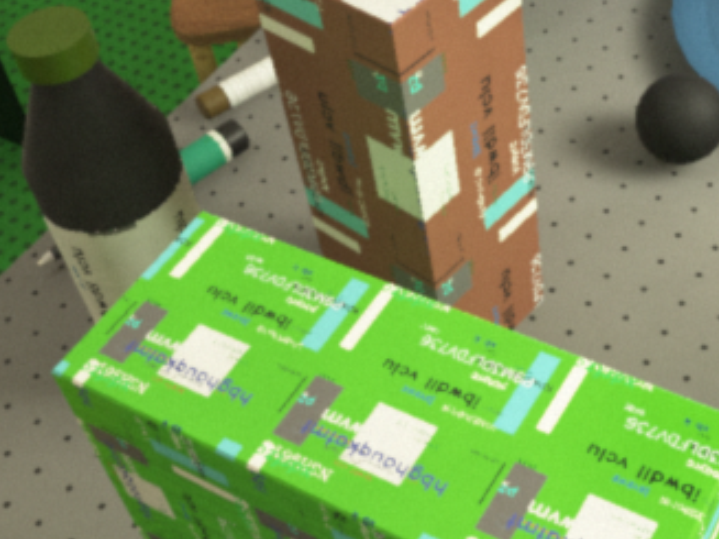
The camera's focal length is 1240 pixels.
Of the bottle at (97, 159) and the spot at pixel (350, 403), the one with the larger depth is the bottle at (97, 159).
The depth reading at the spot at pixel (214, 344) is 0.322 meters.
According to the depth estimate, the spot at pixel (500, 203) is 0.512 meters from the camera.
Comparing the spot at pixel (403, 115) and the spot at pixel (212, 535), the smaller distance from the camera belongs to the spot at pixel (212, 535).
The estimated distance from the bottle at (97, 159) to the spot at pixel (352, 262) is 0.125 meters.
